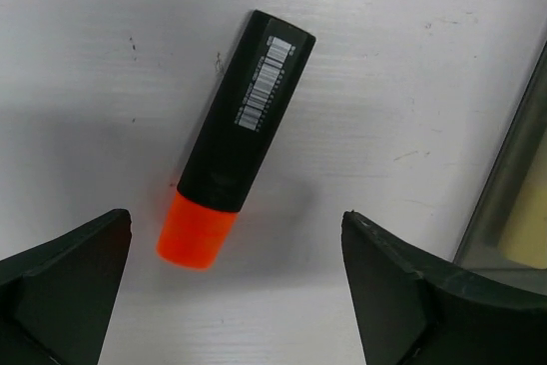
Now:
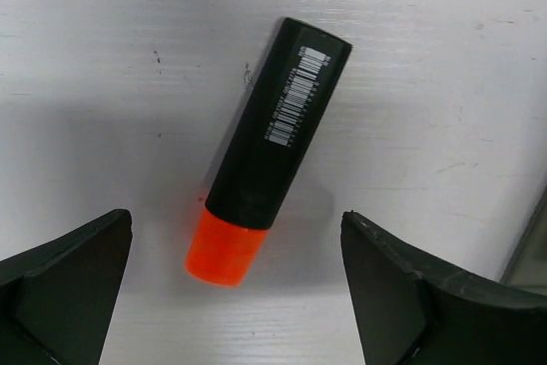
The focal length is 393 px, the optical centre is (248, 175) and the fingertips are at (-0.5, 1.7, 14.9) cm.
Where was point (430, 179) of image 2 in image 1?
[388, 167]
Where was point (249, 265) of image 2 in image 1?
[219, 247]
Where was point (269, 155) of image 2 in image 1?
[238, 139]
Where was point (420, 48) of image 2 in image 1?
[376, 43]
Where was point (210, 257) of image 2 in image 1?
[181, 240]
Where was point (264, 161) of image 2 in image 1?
[234, 145]
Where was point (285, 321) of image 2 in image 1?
[253, 308]
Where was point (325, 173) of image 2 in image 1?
[291, 160]
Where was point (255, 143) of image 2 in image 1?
[225, 127]
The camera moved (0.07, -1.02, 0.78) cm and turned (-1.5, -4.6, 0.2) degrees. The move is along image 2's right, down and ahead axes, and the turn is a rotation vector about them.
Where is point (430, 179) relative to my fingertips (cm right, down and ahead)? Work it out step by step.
In image 1: (388, 167)
Lens distortion: small
Without the rotation = (388, 167) rotated by (1.5, 4.6, -0.2) degrees = (425, 156)
Disparity in y = 156 - 179 = -23 px
Pixels from centre = 156 - 175 = -19 px
Depth = (focal length * move down - pixels from centre * move ahead) / disparity = (393 * (-1.02) - (-19) * 0.78) / (-23) = (-400.86 - (-14.82)) / (-23) = -386.04 / (-23) = 16.8 cm
Right of the camera = (x - centre x) * depth / focal length = (430 - 248) * 16.8 / 393 = 7.8 cm
Down from the camera = (y - centre y) * depth / focal length = (179 - 175) * 16.8 / 393 = 0.2 cm
From the fingertips = (right, down, depth) - fingertips = (7.8, 0.2, 16.8) - (-0.5, 1.7, 14.9) = (8.3, -1.5, 1.9) cm
If I closed now, would that point be between the fingertips? no
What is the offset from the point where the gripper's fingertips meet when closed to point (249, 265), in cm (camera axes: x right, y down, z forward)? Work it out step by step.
In image 1: (219, 247)
Lens distortion: small
Without the rotation = (219, 247) rotated by (1.5, 4.6, -0.2) degrees = (251, 236)
Disparity in y = 236 - 265 = -29 px
Pixels from centre = 236 - 175 = 61 px
Depth = (focal length * move down - pixels from centre * move ahead) / disparity = (393 * (-1.02) - 61 * 0.78) / (-29) = (-400.86 - 47.58) / (-29) = -448.44 / (-29) = 15.5 cm
Right of the camera = (x - centre x) * depth / focal length = (249 - 248) * 15.5 / 393 = 0.0 cm
Down from the camera = (y - centre y) * depth / focal length = (265 - 175) * 15.5 / 393 = 3.5 cm
From the fingertips = (right, down, depth) - fingertips = (0.0, 3.5, 15.5) - (-0.5, 1.7, 14.9) = (0.5, 1.8, 0.6) cm
If I closed now, would that point be between the fingertips? maybe
